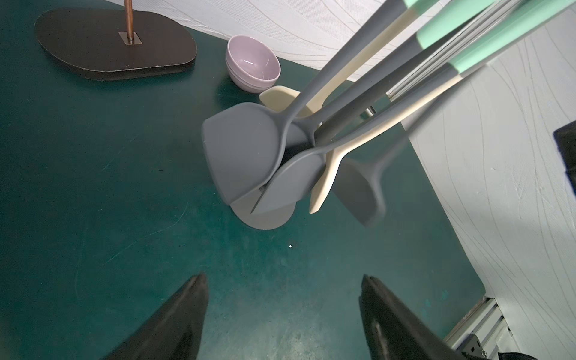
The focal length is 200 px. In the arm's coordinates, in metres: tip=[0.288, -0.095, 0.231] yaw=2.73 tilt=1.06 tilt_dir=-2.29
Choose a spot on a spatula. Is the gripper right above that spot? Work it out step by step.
Spatula: pixel (307, 168)
Spot straight below the gripper: (203, 292)
Gap right in the picture ≈ 0.037 m
Gap up in the picture ≈ 0.087 m
Picture right, in the arm's axes = (cos(yaw), sin(yaw)) = (cos(2.73), sin(2.73)) = (-0.916, 0.400)
Picture up, in the arm's axes = (-sin(yaw), cos(yaw)) = (-0.400, -0.916)
Move = gap right × picture right + gap up × picture up = 0.037 × (-0.916, 0.400) + 0.087 × (-0.400, -0.916) = (-0.069, -0.065) m
Target = tip + move = (0.288, -0.095) + (-0.069, -0.065) = (0.219, -0.160) m
Distance to move = √((-0.069)² + (-0.065)²) = 0.095 m
Lined up (within 0.02 m)? 0.095 ≥ 0.02, so no
